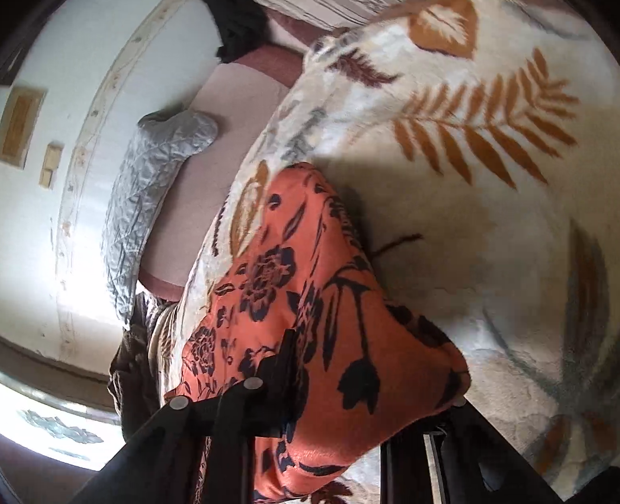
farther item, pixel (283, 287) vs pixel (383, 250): pixel (283, 287)
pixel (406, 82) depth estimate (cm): 20
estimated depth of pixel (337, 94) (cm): 30
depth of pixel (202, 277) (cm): 47
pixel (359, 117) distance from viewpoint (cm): 23
